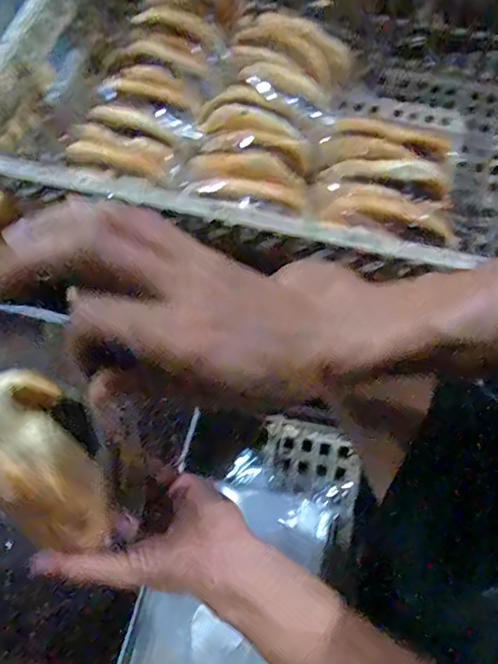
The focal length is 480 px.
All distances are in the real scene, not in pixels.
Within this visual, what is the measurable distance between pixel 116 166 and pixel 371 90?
0.35 meters

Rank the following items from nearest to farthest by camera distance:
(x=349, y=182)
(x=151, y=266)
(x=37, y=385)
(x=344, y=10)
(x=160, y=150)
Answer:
1. (x=151, y=266)
2. (x=37, y=385)
3. (x=349, y=182)
4. (x=160, y=150)
5. (x=344, y=10)

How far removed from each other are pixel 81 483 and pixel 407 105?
25.11 inches

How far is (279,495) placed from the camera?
1.545 feet

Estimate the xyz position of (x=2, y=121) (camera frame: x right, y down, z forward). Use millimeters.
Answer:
(-259, -215, 569)

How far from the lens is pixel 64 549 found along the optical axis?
299 millimetres

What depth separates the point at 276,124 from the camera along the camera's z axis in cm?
57.4

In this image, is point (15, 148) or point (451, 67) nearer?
point (15, 148)

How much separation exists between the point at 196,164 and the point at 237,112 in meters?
0.07

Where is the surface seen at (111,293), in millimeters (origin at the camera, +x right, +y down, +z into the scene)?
(-55, -14, 201)

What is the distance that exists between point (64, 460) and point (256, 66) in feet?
1.74

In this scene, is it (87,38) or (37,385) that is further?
(87,38)

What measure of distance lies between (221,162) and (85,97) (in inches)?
8.54

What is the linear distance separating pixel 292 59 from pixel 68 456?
0.54 m

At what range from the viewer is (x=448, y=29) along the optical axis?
662 millimetres

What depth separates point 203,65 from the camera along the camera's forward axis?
64.1cm

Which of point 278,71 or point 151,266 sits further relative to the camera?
point 278,71

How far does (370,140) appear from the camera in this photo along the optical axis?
1.779 feet

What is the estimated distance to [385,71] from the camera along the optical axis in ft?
2.20

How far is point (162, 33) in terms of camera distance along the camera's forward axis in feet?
2.27

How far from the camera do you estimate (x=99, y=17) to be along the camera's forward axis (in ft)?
2.17

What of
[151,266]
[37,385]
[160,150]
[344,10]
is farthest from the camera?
[344,10]

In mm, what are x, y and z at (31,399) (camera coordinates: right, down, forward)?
(-116, 38, 265)
